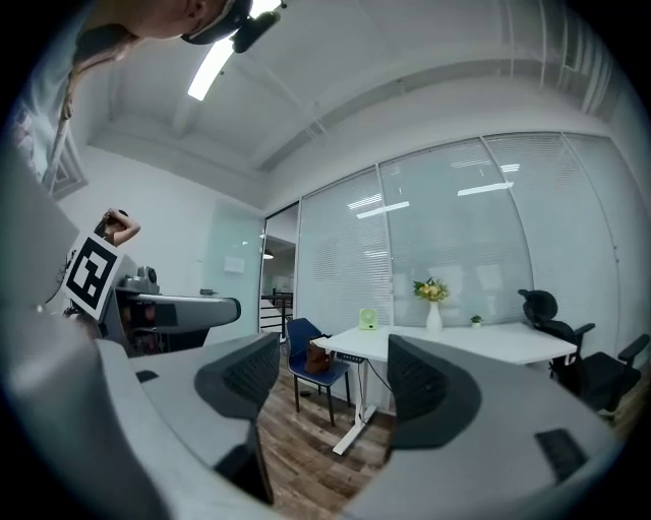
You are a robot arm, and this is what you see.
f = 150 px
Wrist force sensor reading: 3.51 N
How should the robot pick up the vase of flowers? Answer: Grip the vase gently around its body and keep it upright so that it doesn't tip or break.
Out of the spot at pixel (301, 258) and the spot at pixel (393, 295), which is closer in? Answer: The spot at pixel (393, 295).
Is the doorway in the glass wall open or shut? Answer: The doorway is open, and you can see through to the area beyond it.
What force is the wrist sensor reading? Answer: 3.51 N
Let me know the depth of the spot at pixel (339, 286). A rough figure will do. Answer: 5 feet.
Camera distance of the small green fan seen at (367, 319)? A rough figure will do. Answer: 3 feet.
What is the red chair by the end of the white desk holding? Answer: That chair is blue; it's holding a brown bag.
